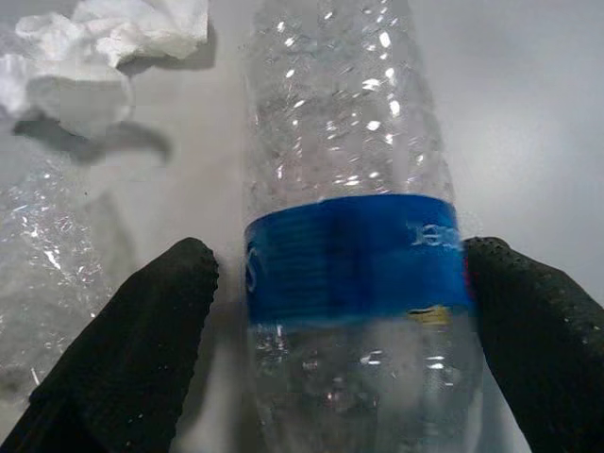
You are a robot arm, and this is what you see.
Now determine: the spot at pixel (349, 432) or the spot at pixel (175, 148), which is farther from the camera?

the spot at pixel (175, 148)

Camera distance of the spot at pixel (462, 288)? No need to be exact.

about 76 millimetres

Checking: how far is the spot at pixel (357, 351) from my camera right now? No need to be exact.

about 77 millimetres

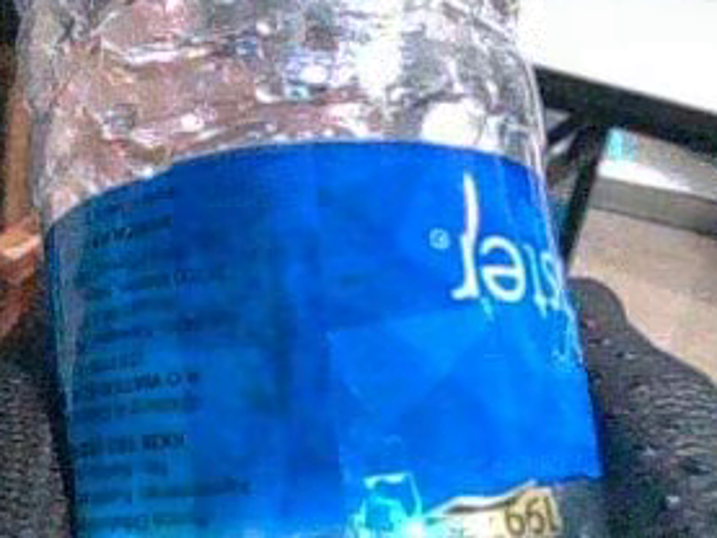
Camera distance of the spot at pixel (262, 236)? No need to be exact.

about 70 millimetres

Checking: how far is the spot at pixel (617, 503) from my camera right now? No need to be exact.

about 77 millimetres

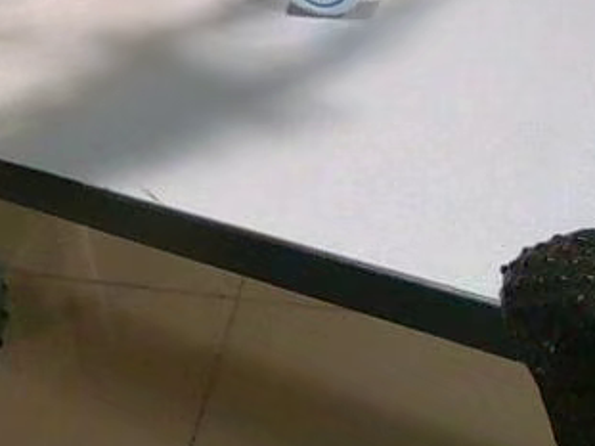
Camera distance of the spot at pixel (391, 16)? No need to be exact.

about 287 millimetres

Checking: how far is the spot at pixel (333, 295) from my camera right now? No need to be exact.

about 217 millimetres

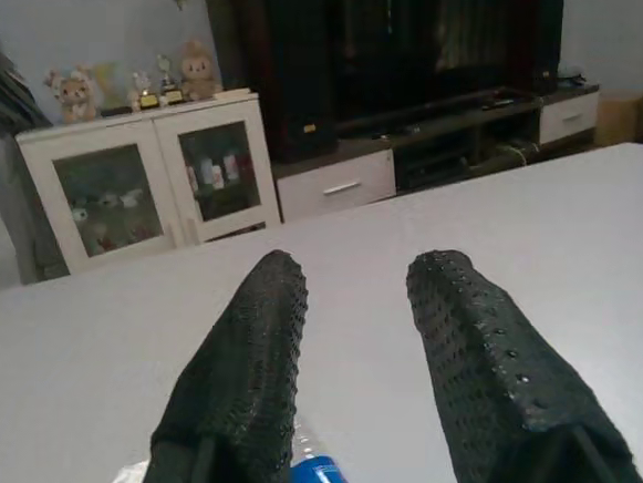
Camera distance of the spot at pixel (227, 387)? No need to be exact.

about 61 millimetres

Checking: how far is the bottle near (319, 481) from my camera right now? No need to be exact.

about 232 millimetres

